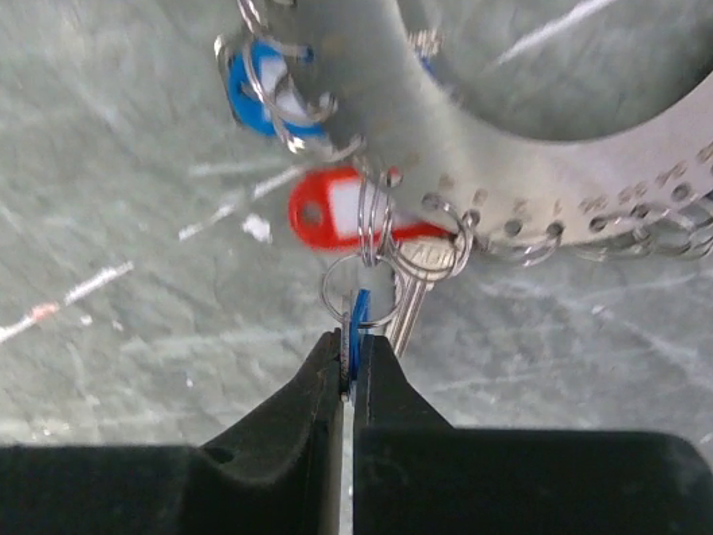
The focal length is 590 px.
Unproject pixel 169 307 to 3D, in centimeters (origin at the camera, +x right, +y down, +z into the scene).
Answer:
(-5.5, 1.2, 17.4)

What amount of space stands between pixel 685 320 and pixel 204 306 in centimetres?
14.9

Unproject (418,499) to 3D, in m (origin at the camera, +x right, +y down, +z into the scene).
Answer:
(0.003, 0.012, 0.031)

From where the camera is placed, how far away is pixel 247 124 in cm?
14.6

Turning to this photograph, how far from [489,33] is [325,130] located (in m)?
0.045

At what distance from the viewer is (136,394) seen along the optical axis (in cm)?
19.0

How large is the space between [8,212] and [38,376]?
0.057 m

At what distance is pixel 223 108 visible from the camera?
0.145 metres

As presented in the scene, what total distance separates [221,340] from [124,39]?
0.287 ft

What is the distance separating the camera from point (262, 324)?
6.99 inches

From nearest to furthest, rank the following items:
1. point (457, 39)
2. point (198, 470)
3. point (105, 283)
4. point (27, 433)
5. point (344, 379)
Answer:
point (198, 470), point (344, 379), point (457, 39), point (105, 283), point (27, 433)

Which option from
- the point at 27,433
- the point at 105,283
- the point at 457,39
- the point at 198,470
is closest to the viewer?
the point at 198,470

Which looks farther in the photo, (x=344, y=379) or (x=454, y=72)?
(x=454, y=72)

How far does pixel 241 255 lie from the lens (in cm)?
16.6

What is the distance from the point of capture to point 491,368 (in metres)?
0.188

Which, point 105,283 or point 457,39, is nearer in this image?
point 457,39

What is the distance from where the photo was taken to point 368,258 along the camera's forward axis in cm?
15.9

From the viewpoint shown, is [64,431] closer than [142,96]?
No

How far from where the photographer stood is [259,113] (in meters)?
0.143

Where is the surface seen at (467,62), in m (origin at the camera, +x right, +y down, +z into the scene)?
(0.027, -0.050, 0.140)

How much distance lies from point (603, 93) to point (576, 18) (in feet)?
0.067

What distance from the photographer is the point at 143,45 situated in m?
0.138

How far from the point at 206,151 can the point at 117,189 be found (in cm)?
2.6
